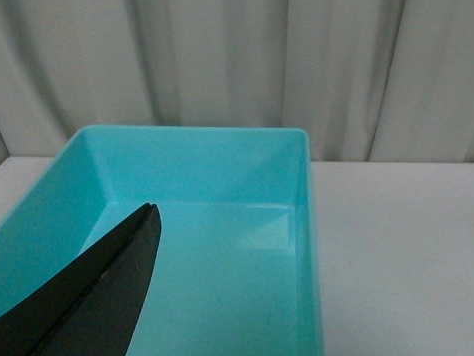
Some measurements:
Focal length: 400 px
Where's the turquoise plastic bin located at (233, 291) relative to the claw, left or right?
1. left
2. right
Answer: 1.
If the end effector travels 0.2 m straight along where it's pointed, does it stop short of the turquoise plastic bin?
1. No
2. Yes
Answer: 1.
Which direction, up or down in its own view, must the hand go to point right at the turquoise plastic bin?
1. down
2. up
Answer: 1.
